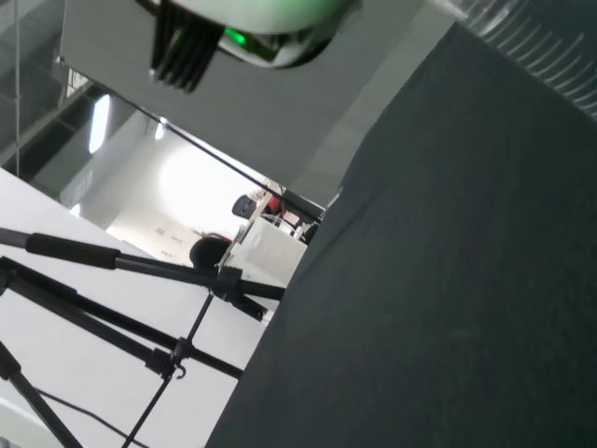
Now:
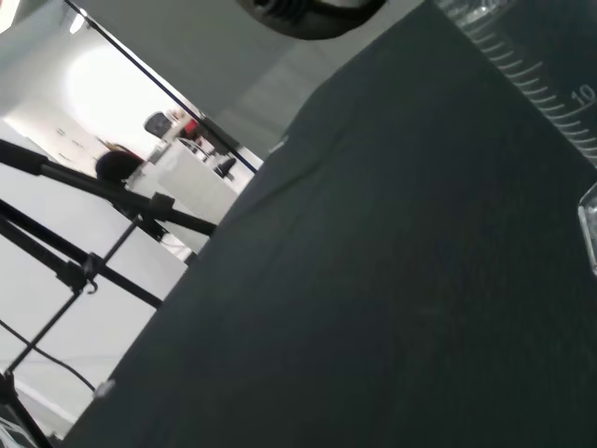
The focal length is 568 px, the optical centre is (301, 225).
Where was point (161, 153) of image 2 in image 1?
[246, 232]
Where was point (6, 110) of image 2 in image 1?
[110, 221]
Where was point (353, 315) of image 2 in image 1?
[394, 353]
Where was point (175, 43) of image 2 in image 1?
[241, 127]
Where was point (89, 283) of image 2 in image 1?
[176, 367]
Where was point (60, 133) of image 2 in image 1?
[159, 232]
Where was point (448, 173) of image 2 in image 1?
[477, 182]
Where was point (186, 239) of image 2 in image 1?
hidden
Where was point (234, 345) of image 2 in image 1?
[294, 408]
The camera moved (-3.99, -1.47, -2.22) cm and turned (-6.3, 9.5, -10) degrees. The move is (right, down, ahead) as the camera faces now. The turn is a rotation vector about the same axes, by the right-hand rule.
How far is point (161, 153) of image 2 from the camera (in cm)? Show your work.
Same point in image 1: (246, 232)
Lens distortion: small
Corrected for the turn = (246, 232) rotated by (6.3, -9.5, 10) degrees = (153, 150)
Disparity in x = 153 - 161 = -8 px, too small to triangulate
Depth by eye ≈ 286.4 cm
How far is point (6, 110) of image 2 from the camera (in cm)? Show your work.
Same point in image 1: (110, 221)
Lens distortion: small
Corrected for the turn = (110, 221) rotated by (6.3, -9.5, 10) degrees = (5, 111)
Disparity in x = 5 - 6 = -1 px, too small to triangulate
Depth by eye ≈ 848.0 cm
